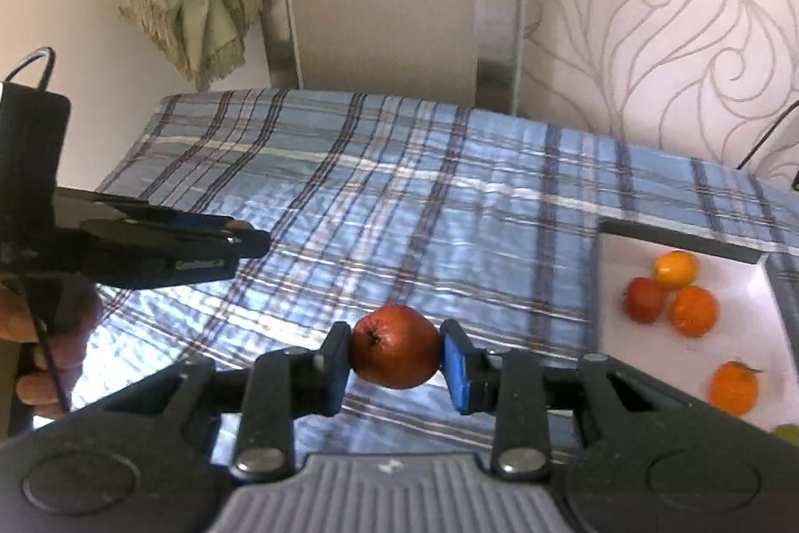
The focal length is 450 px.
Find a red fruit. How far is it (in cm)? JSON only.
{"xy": [397, 348], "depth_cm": 12.1}
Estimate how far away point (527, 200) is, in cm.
41.5
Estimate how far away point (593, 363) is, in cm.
8.5
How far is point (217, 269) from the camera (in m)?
0.184
